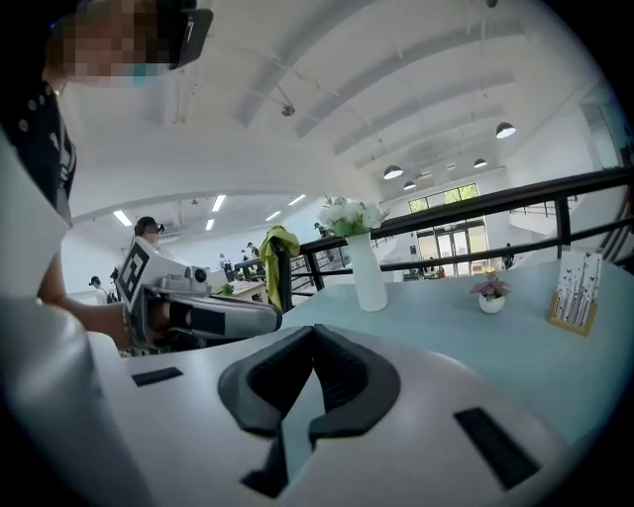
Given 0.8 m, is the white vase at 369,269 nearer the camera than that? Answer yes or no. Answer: yes
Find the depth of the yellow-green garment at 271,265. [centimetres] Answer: 95.8 cm
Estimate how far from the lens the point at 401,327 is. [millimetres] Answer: 309 mm
